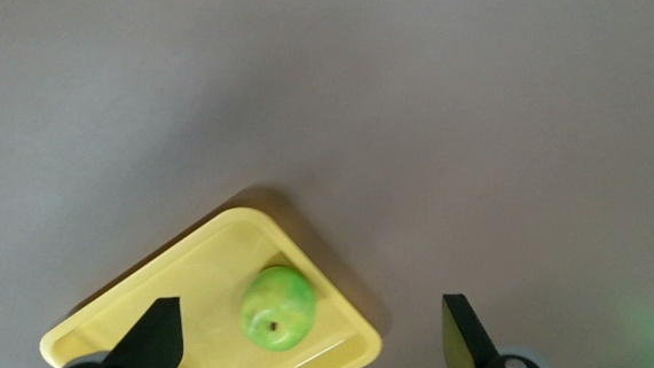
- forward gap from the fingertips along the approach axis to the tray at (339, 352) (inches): 14
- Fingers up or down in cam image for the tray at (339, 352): down
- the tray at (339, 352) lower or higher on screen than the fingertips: lower
